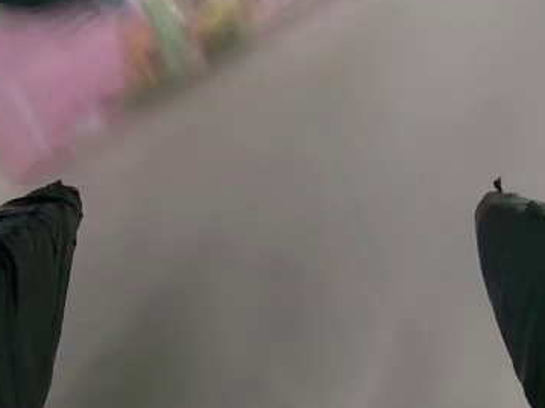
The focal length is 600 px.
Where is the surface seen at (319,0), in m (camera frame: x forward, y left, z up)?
(0.335, -0.027, 0.115)

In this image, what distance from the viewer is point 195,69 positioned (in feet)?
1.001

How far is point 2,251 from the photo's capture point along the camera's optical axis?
69 millimetres

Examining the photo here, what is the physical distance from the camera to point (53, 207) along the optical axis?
9.0 centimetres

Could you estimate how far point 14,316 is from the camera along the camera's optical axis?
70 millimetres

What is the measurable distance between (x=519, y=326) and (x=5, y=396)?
0.234ft

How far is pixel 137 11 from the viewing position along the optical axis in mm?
271

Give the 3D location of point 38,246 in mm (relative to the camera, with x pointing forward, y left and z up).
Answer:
(81, 32, -6)

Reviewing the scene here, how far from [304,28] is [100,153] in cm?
13.0

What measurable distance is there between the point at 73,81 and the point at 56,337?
202mm

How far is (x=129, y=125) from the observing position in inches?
11.37

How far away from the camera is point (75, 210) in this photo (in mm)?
102

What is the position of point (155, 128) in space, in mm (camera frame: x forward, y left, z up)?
(285, 57, 37)

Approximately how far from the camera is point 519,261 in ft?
0.301

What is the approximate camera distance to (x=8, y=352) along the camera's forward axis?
6.7 centimetres
